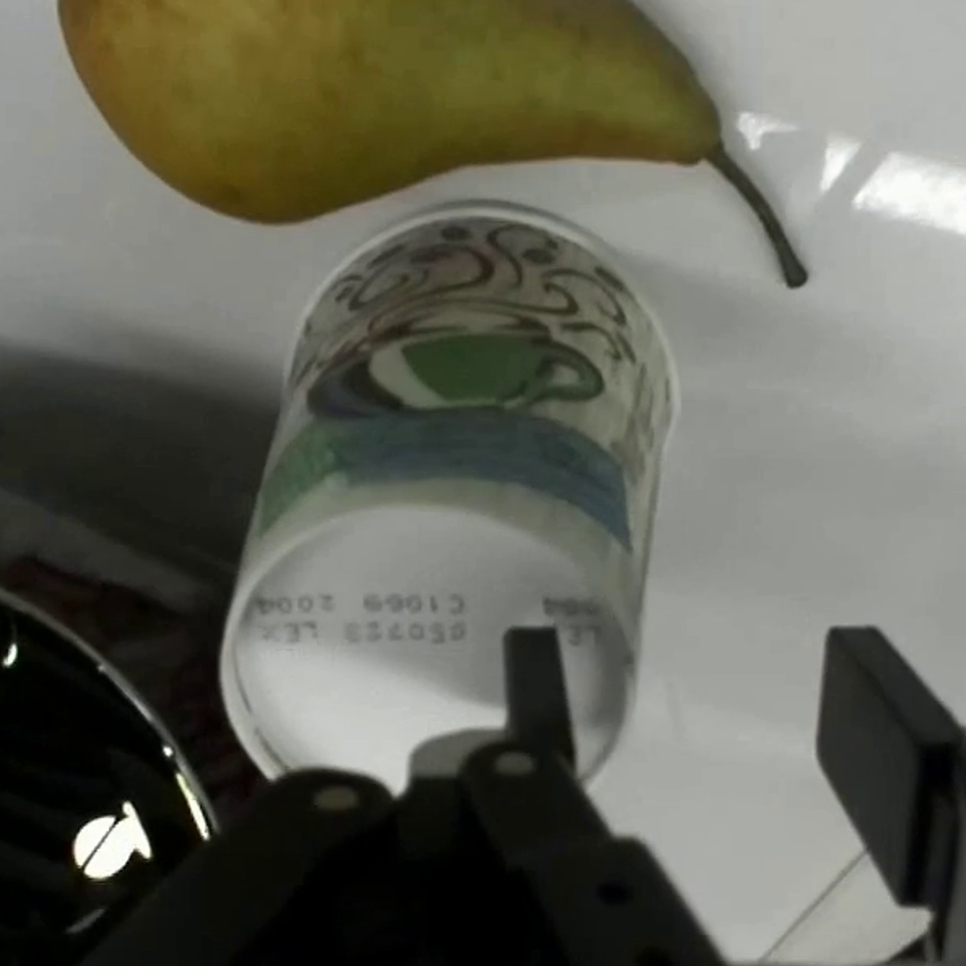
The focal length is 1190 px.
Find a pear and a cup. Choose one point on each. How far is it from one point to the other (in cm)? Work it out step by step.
Pear: pixel (296, 88), depth ~ 19.2 cm
Cup: pixel (462, 478), depth ~ 16.6 cm
Offset in the image plane ~ 7.0 cm
Depth offset = 19.2 - 16.6 = 2.6 cm
Distance = sqrt(offset in the image plane**2 + depth offset**2) = sqrt(7.0**2 + 2.6**2) = 7.5 cm
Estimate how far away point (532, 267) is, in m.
0.224
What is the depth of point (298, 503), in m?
0.172
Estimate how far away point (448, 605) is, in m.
0.166
